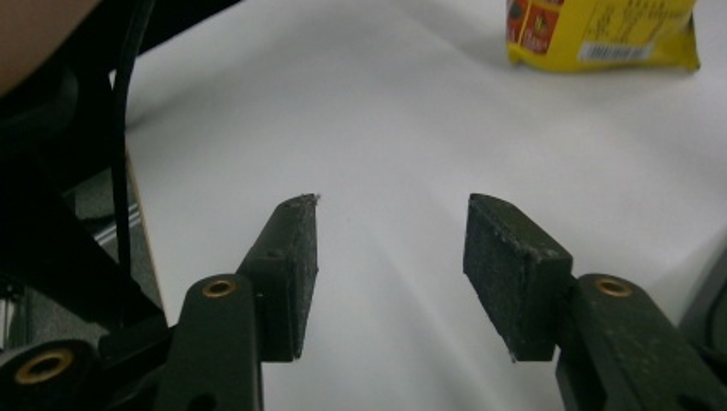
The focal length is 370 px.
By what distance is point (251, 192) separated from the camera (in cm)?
23.0

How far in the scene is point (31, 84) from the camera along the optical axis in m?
0.232

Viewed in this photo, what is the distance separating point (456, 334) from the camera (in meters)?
0.156

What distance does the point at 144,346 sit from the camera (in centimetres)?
6.3

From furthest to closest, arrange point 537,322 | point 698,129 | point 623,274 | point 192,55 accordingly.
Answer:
point 192,55 → point 698,129 → point 623,274 → point 537,322

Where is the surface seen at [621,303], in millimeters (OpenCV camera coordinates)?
(44, 16, 62)

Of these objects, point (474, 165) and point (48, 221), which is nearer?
point (474, 165)

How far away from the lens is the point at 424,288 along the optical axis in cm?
17.0

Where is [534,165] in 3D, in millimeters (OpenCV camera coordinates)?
(88, -21, 190)

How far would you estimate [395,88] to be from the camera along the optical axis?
24.8 centimetres

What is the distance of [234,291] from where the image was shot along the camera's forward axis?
68mm

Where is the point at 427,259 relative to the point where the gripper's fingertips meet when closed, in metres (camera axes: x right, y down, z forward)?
(0.022, 0.017, 0.065)

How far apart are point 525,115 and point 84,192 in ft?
4.668

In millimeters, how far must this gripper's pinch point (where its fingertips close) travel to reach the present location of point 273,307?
49

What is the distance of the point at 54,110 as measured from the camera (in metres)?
0.227

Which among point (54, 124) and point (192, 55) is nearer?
point (54, 124)

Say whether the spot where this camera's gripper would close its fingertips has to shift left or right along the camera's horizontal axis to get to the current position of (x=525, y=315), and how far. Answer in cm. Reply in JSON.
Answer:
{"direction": "right", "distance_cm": 2.3}

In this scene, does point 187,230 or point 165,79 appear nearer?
point 187,230

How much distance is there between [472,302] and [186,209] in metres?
0.181

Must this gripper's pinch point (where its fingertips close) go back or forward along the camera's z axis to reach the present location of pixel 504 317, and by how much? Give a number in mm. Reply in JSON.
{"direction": "back", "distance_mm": 34}

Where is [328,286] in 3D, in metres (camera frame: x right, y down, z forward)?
(-0.016, 0.040, 0.183)

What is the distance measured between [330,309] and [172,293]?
0.093 metres

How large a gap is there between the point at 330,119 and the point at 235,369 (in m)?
0.212

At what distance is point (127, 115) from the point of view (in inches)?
12.20

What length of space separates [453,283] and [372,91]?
5.69 inches

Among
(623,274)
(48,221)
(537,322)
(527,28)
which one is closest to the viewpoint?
(537,322)

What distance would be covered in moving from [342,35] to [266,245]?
0.264 m
